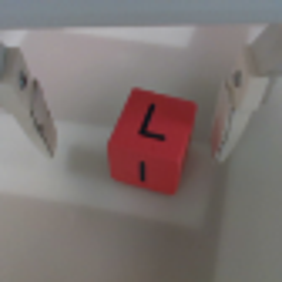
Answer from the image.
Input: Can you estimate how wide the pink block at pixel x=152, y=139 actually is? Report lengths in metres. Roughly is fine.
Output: About 0.03 m.
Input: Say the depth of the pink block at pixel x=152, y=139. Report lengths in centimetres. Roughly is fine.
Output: About 16 cm.
